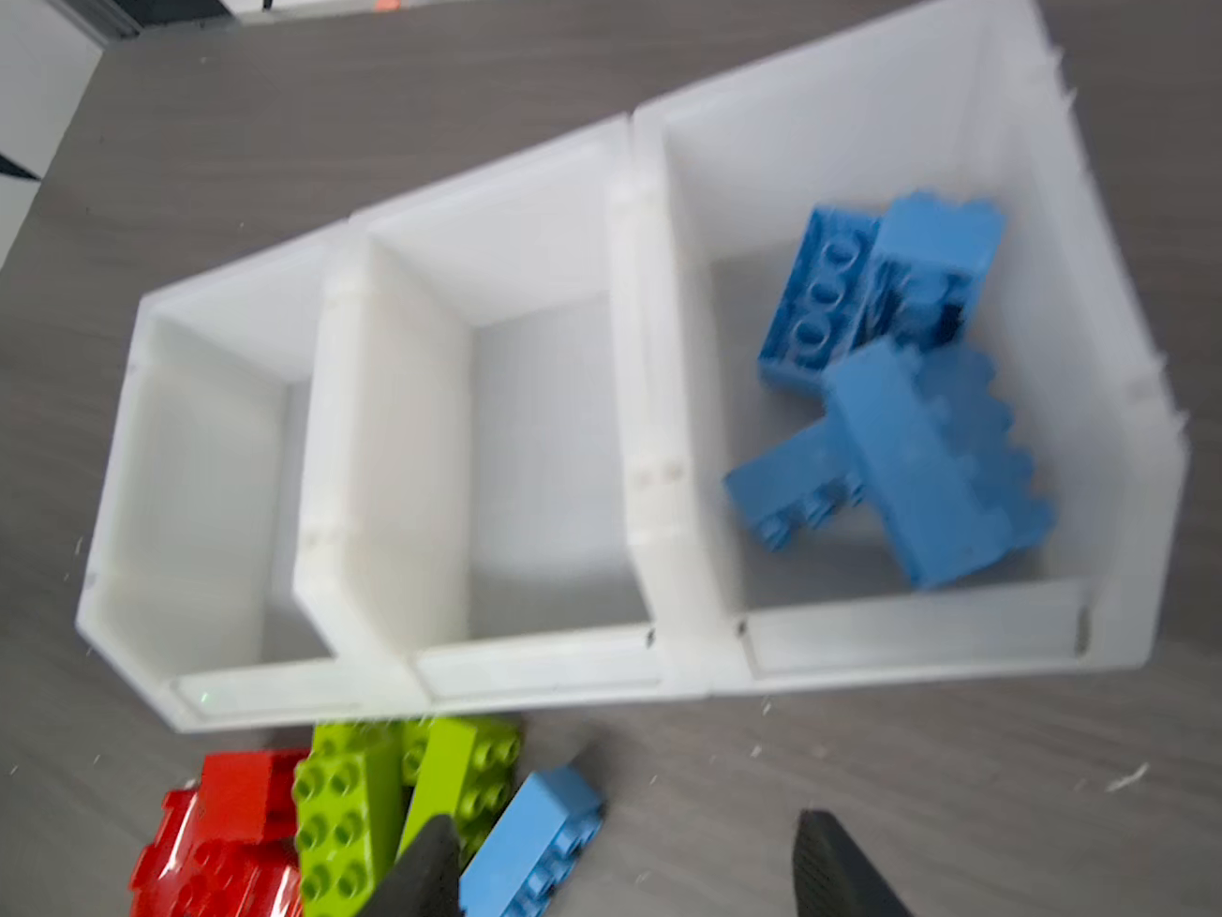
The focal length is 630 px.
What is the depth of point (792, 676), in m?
0.194
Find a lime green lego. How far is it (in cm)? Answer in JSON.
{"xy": [349, 775], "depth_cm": 22.8}
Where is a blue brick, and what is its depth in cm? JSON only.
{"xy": [549, 822], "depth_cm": 21.2}
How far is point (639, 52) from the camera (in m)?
0.335
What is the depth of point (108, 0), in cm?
56.9
